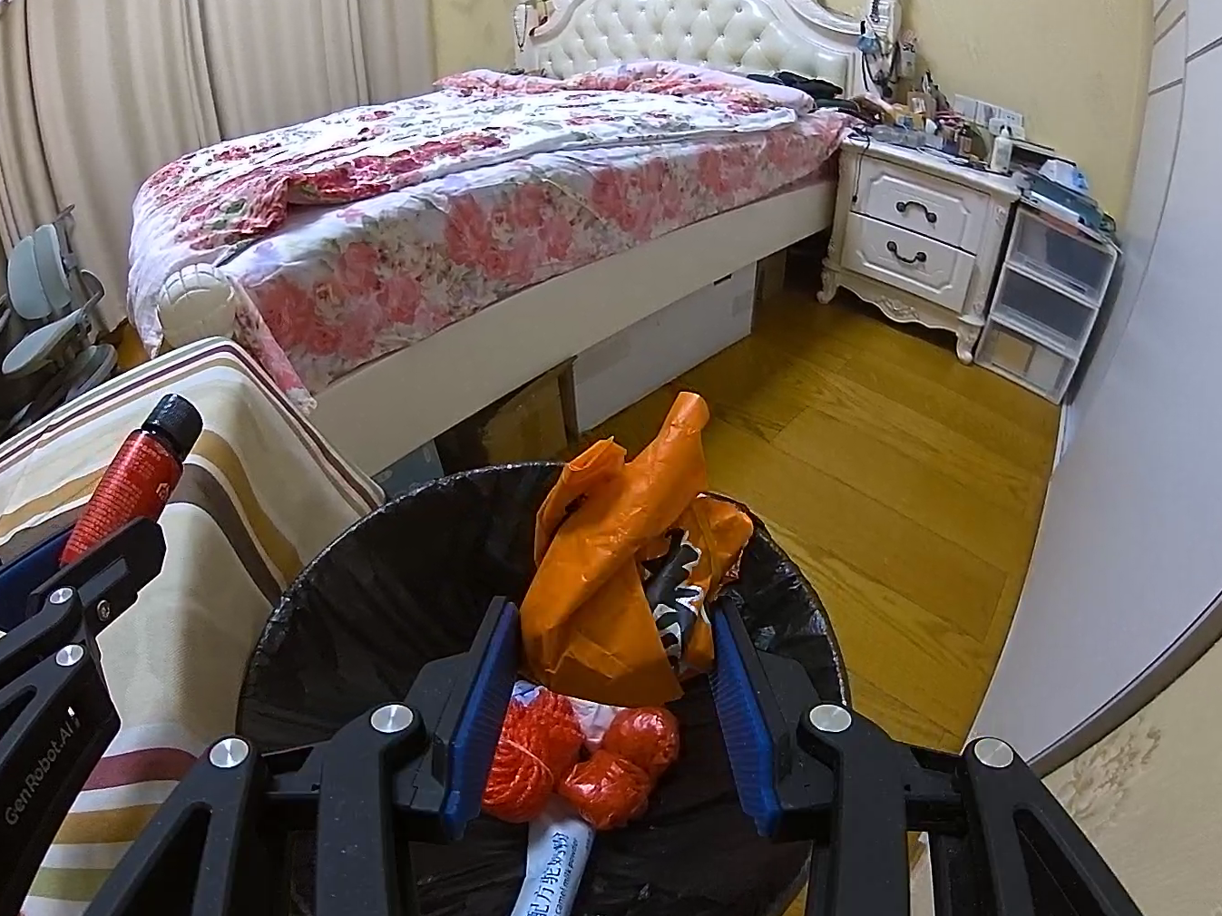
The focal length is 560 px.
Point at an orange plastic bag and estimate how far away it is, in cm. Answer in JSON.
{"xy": [635, 550], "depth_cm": 10.5}
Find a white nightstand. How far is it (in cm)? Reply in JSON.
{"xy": [917, 243], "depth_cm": 130.3}
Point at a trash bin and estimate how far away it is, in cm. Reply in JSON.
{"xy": [680, 890], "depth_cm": 19.7}
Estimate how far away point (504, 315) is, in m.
0.82
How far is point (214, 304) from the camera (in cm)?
44.3
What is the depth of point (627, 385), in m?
1.21
